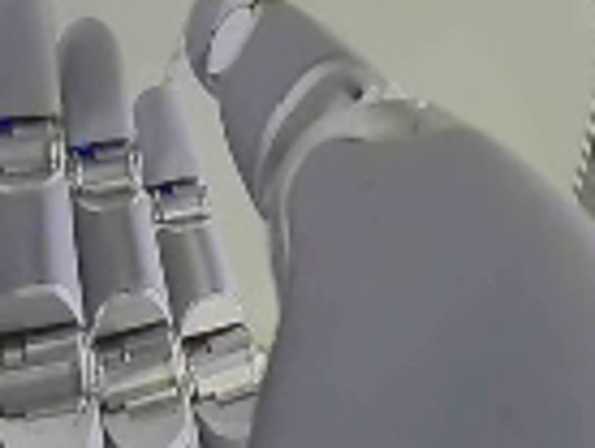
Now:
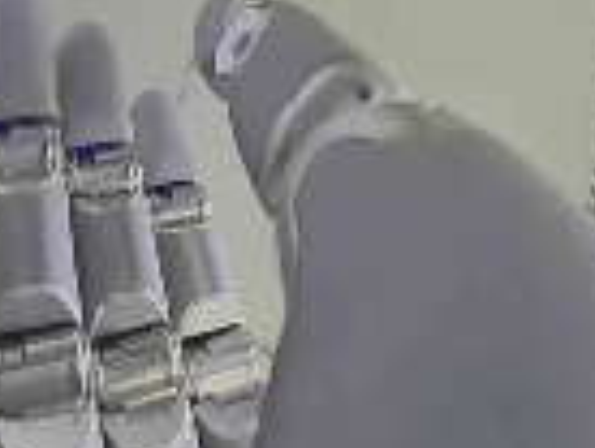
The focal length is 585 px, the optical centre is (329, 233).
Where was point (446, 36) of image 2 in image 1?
[430, 30]
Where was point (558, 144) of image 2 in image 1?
[545, 140]
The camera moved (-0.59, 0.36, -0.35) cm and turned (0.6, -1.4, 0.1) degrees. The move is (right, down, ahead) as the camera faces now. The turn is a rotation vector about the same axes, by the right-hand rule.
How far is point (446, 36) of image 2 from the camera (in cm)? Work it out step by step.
In image 1: (430, 30)
Lens distortion: too large to triangulate
Depth ~ 127.8 cm
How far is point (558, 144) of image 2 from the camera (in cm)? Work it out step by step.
In image 1: (545, 140)
Lens distortion: too large to triangulate
Depth ~ 130.3 cm
